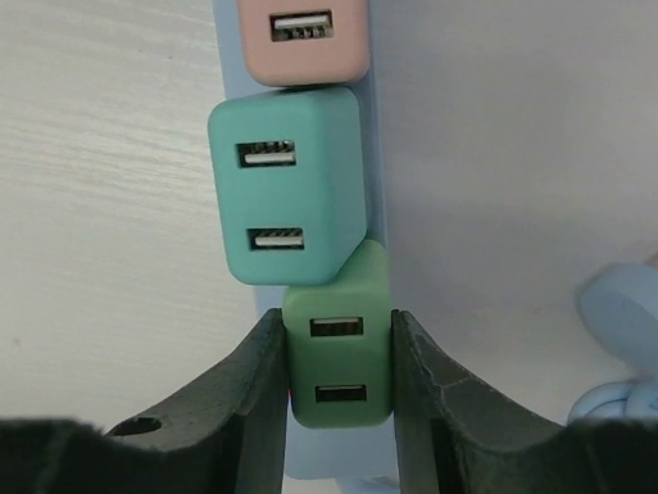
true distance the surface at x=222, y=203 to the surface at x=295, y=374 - 0.045m
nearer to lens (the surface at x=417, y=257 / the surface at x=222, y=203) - the surface at x=222, y=203
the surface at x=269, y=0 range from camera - 0.109m
